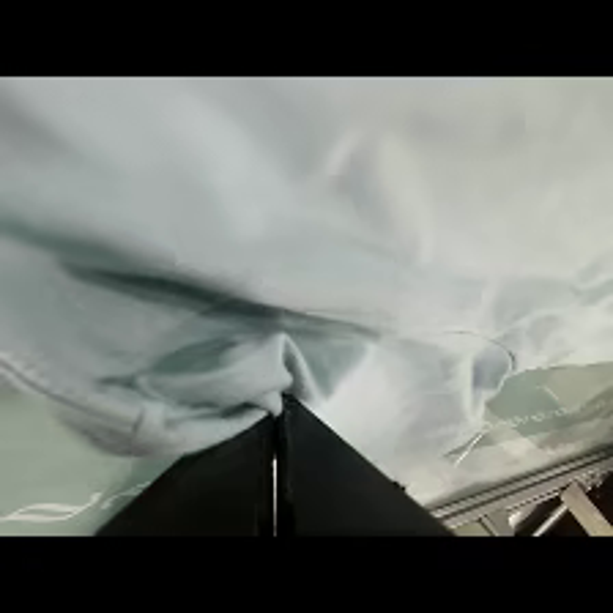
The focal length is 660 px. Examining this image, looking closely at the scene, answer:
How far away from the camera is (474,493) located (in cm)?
41.7

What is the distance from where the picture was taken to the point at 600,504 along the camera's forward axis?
561 millimetres
